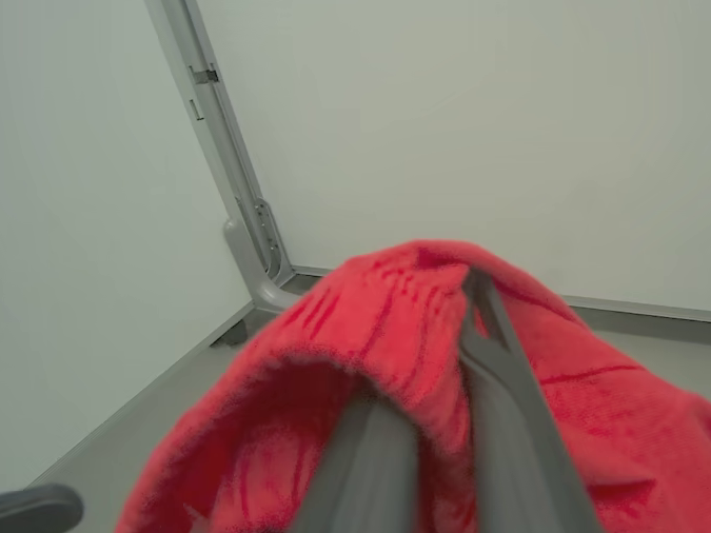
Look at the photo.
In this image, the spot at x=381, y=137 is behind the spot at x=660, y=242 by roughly 15.7 cm.
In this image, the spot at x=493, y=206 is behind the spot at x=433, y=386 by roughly 72.8 cm.
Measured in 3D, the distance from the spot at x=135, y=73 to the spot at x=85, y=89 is 7.8 cm.
